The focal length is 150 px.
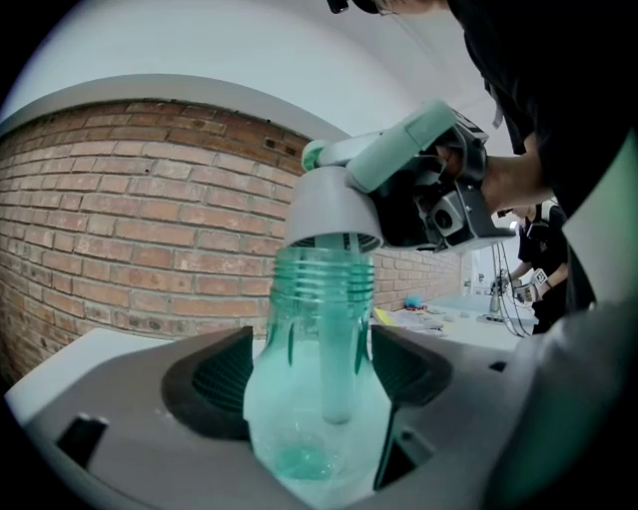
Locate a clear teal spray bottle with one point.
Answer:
(317,408)

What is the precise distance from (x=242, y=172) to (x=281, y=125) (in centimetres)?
24.9

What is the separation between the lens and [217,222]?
353 millimetres

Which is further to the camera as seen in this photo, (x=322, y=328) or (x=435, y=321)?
(x=435, y=321)

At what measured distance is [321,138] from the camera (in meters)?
0.461

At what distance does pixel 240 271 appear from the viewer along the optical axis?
381 millimetres

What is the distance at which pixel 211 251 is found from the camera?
0.343 meters

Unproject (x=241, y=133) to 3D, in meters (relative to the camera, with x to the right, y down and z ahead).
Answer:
(-0.250, -0.395, 0.378)

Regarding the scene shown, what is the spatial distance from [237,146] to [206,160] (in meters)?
0.106

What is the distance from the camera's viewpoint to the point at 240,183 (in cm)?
38.5

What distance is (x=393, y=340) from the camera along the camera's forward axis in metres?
0.065

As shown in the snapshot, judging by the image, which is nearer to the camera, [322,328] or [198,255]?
[322,328]

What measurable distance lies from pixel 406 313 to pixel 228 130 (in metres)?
1.002

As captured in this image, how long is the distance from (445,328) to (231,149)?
99.2 centimetres

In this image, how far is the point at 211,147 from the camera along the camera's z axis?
1.095ft

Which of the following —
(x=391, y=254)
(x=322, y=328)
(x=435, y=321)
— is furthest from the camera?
(x=391, y=254)

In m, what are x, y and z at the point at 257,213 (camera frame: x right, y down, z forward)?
(-0.179, -0.122, 0.412)

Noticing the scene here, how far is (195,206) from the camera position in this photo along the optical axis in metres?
0.321
